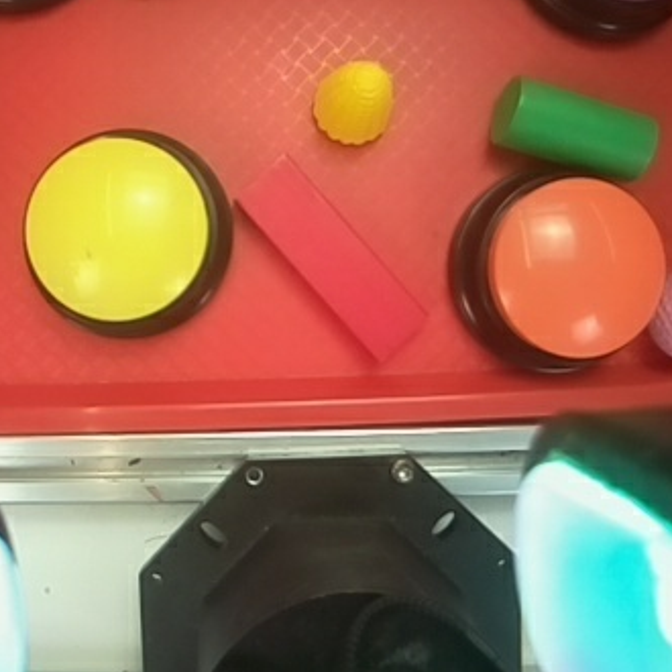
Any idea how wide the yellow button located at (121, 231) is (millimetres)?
81 millimetres.

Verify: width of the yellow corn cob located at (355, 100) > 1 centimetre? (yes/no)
Yes.

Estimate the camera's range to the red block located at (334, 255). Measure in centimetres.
27.7 centimetres.

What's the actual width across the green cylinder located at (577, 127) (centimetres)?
2.9 centimetres.

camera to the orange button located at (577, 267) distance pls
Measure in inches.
10.1 inches.

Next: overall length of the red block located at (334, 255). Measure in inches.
3.6 inches.

